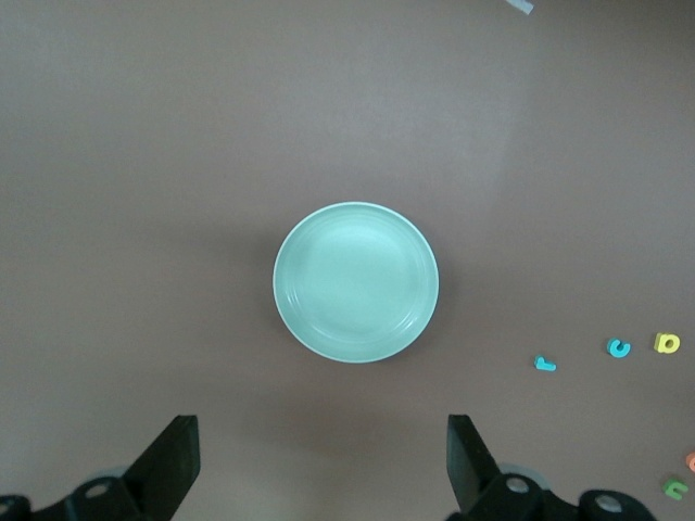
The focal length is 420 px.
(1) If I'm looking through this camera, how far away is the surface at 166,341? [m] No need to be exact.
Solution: The camera is 0.55 metres from the surface at 166,341.
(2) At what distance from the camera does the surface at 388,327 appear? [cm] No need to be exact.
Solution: Roughly 53 centimetres.
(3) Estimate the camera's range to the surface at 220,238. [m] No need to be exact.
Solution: 0.52 metres, roughly.
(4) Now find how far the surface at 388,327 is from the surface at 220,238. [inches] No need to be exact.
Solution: They're about 9 inches apart.
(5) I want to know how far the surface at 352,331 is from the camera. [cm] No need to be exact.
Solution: It's about 53 centimetres away.
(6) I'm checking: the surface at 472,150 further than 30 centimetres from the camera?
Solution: Yes.
